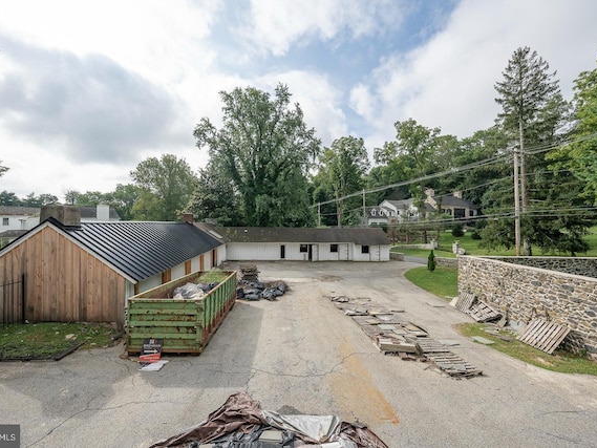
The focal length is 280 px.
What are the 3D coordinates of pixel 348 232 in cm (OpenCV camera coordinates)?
(593, 97, 3380)

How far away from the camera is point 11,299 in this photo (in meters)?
9.38

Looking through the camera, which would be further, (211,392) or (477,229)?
(477,229)

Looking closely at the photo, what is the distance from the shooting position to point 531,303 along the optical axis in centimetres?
1116

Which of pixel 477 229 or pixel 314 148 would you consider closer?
pixel 314 148

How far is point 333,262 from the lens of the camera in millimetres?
31429

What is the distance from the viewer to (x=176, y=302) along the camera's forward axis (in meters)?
8.13

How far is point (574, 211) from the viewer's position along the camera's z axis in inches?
917

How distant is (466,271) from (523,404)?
1015 cm

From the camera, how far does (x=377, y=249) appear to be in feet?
108

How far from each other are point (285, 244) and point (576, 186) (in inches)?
1051

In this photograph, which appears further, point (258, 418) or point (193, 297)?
point (193, 297)

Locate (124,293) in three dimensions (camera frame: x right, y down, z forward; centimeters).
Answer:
(-607, 239, 935)

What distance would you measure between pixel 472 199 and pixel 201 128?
5730cm

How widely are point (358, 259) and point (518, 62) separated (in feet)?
81.0

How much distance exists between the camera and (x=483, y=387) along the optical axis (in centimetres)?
695

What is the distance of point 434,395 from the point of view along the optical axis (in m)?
6.50

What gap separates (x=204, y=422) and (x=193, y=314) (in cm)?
380

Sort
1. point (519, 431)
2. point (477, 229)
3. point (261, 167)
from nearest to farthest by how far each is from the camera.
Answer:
1. point (519, 431)
2. point (261, 167)
3. point (477, 229)

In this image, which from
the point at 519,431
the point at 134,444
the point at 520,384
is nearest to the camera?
the point at 134,444

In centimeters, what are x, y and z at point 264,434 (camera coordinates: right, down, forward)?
(-54, 330, 435)

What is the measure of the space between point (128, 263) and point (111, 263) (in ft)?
2.50

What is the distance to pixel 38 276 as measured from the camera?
9.46 meters
